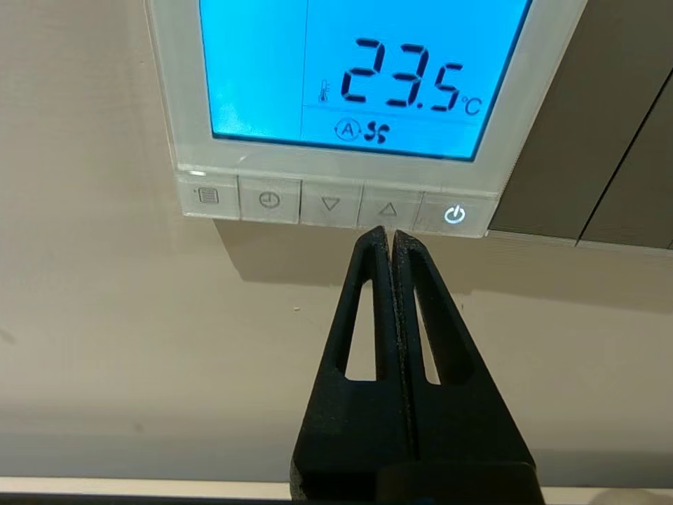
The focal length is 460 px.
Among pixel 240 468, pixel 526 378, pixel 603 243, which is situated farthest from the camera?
pixel 240 468

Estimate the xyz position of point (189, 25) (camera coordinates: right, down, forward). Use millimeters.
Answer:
(-30, -46, 93)

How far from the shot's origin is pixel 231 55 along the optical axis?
0.10 m

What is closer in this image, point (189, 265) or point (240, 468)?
point (189, 265)

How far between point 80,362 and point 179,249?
94 mm

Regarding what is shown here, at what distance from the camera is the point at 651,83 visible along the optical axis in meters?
0.10

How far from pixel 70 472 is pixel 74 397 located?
0.09 metres

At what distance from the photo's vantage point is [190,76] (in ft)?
0.33

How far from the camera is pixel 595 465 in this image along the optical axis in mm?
282

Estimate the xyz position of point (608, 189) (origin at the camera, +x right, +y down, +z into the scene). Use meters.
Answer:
(0.075, -0.017, 0.122)

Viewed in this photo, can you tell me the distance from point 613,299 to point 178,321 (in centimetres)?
17.7

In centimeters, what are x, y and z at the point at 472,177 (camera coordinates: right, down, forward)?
(3.5, -2.0, 11.7)

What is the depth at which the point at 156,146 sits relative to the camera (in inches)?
5.27

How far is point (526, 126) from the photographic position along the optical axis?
0.11 m

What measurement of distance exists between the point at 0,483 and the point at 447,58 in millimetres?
300

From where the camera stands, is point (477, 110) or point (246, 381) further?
point (246, 381)

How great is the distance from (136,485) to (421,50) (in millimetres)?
270

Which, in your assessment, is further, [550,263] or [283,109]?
[550,263]

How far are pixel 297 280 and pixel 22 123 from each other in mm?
96

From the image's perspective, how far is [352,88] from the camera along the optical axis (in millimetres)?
102

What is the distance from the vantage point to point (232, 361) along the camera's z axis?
0.21 metres

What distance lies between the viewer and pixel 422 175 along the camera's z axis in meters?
0.12

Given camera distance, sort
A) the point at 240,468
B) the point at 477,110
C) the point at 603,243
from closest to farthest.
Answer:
1. the point at 477,110
2. the point at 603,243
3. the point at 240,468
